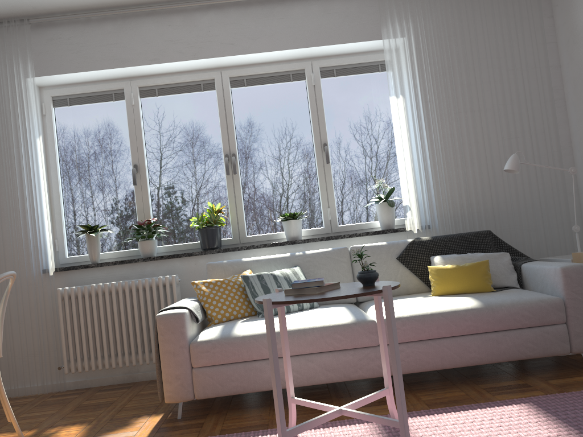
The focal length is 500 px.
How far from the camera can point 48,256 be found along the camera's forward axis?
3823mm

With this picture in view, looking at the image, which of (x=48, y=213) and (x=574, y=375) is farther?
(x=48, y=213)

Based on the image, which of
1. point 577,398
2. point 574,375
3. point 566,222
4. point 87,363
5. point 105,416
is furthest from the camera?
point 566,222

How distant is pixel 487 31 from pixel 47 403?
427cm

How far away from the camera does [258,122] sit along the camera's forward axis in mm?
4237

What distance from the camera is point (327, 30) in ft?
13.2

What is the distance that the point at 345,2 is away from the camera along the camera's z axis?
13.2 ft

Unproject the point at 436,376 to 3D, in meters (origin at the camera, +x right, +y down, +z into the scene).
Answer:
(0.88, 0.91, 3.05)

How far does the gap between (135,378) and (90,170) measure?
173 centimetres

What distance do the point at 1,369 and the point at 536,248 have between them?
13.6 ft

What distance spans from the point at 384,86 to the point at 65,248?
9.77 feet

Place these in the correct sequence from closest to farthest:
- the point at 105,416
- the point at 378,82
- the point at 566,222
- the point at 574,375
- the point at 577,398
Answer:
the point at 577,398 → the point at 574,375 → the point at 105,416 → the point at 566,222 → the point at 378,82

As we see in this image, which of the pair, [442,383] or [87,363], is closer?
[442,383]

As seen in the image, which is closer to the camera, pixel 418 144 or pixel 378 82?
pixel 418 144

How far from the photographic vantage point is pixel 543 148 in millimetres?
3922

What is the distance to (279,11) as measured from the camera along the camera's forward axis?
4.03 metres

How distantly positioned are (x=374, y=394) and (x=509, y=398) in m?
0.77

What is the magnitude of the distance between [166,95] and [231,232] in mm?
1273

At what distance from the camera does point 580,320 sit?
2.80 m

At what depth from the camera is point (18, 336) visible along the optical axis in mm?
3818

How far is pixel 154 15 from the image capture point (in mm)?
4007

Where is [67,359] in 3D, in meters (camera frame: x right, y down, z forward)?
(-1.63, 0.96, 3.67)

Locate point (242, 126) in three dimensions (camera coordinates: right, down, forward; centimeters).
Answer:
(-41, -85, 424)
